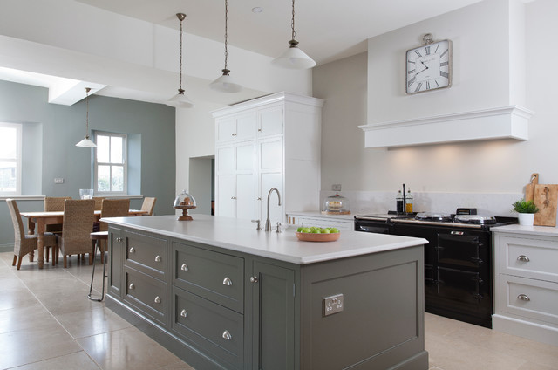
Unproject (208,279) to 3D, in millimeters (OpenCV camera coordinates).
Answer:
(-440, 593, 2475)

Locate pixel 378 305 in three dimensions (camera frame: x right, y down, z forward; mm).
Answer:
(564, 682, 2230)

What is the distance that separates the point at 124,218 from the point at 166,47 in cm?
194

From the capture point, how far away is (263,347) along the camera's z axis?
204 cm

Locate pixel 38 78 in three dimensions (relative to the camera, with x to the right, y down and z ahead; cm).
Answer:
(-412, -183, 677)

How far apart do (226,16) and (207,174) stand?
5201 millimetres

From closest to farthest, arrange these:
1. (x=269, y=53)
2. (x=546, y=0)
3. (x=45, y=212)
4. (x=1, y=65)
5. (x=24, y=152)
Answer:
(x=546, y=0) < (x=1, y=65) < (x=269, y=53) < (x=45, y=212) < (x=24, y=152)

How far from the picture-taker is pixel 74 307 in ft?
12.7

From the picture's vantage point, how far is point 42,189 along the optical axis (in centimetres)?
738

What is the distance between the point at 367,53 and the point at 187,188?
5138 millimetres

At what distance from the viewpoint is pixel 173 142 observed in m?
9.08

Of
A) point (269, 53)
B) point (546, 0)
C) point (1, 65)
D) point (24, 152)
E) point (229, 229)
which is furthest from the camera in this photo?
point (24, 152)

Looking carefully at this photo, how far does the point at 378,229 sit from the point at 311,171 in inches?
67.3

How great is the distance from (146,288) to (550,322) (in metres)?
3.15

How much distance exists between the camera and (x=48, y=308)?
12.6 ft

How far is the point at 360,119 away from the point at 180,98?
2323mm

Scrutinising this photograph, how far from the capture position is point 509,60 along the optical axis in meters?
3.51

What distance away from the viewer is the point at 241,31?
14.8 ft

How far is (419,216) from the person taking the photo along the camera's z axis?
151 inches

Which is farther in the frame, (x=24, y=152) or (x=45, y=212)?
(x=24, y=152)

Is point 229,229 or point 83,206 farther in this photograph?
point 83,206

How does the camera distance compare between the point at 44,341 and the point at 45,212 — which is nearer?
the point at 44,341

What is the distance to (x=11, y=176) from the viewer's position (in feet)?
24.2
